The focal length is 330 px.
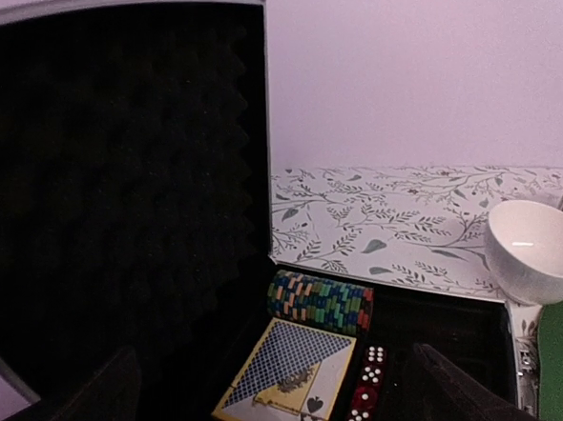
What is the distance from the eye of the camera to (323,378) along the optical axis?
18.6cm

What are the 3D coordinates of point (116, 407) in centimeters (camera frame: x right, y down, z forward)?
(-4.9, 6.0, 7.7)

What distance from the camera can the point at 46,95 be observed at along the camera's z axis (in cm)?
8.0

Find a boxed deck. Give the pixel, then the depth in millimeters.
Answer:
(288, 377), 187 millimeters

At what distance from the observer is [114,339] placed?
130mm

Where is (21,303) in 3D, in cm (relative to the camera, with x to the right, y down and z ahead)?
(-8.7, 3.2, 8.2)

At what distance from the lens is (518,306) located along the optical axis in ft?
0.777

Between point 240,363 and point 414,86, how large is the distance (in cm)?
44.2

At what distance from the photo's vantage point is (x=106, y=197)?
115 mm

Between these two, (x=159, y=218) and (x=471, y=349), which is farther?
(x=471, y=349)

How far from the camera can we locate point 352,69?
1.437 feet

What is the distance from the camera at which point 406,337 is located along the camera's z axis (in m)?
0.216

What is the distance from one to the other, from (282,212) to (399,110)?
0.801 feet

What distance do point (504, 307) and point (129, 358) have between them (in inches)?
9.83

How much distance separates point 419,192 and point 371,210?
8.7 cm

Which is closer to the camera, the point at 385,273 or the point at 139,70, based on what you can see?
the point at 139,70

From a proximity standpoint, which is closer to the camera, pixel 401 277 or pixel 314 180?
pixel 401 277

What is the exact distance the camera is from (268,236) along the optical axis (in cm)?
26.5
